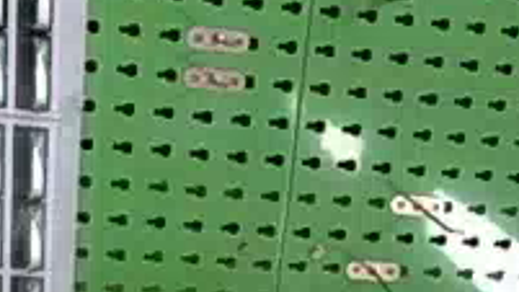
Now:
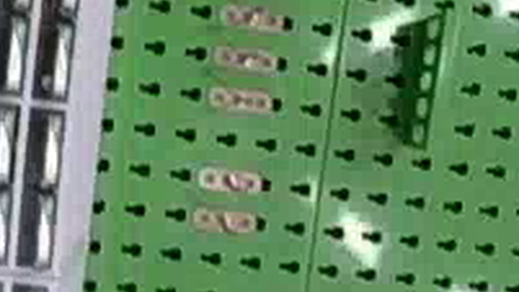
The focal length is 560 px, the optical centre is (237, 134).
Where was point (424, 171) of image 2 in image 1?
[407, 27]
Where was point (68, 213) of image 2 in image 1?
[63, 57]
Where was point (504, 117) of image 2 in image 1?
out of view
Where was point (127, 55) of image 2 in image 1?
out of view
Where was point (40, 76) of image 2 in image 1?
out of view
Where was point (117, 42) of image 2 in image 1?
out of view
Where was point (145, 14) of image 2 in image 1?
out of view
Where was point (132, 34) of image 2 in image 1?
out of view
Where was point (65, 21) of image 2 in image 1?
out of view
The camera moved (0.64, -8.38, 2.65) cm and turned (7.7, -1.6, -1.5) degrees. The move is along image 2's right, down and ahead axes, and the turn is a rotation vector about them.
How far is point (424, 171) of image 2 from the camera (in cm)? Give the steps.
Match in image 1: (407, 27)
Lens distortion: small
Without the rotation = (407, 27) rotated by (-7.7, 1.6, 1.5) degrees = (423, 108)
Parallax in y = 108 - 171 = -63 px
Pixels from centre = 108 - 134 = -26 px
Depth = (focal length · move down - pixels from centre · move ahead) / parallax = (560 · (-8.38) - (-26) · 2.65) / (-63) = (-4692.8 - (-68.9)) / (-63) = -4623.9 / (-63) = 73.4 cm
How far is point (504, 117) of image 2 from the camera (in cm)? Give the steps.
Match in image 1: out of view, so can't triangulate
Depth by eye ≈ 72.3 cm
